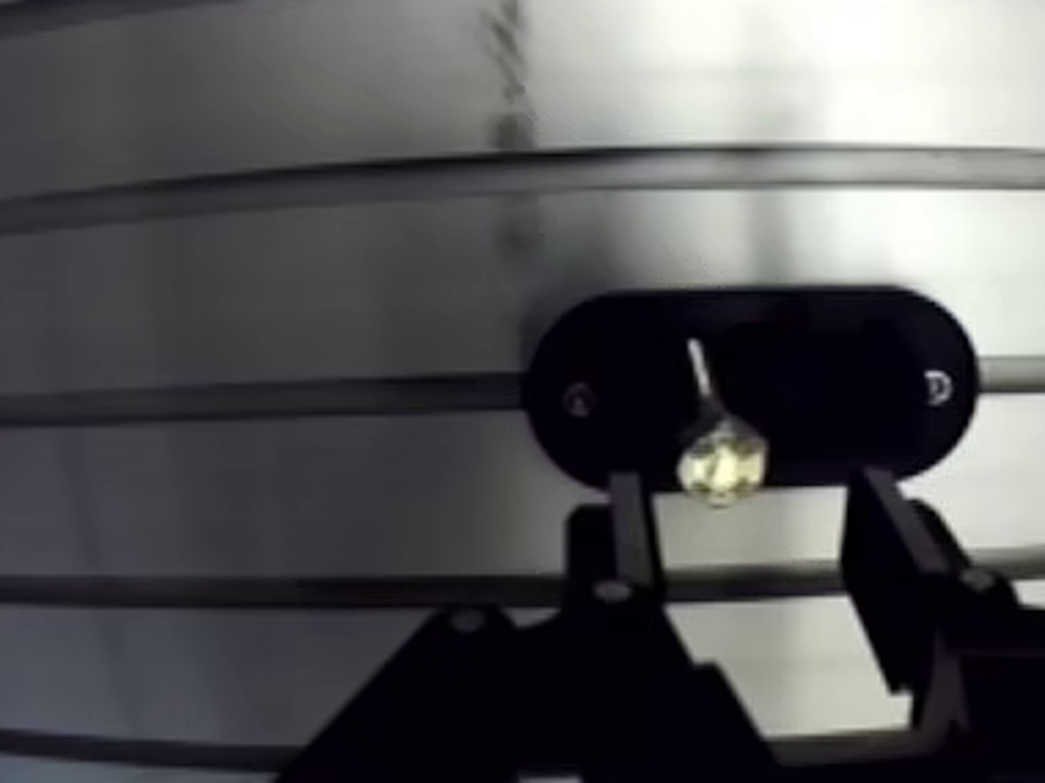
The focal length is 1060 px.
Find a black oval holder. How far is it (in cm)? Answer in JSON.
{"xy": [840, 358], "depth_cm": 22.4}
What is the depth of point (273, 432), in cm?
24.7
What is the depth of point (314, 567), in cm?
25.5
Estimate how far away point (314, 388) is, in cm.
25.1
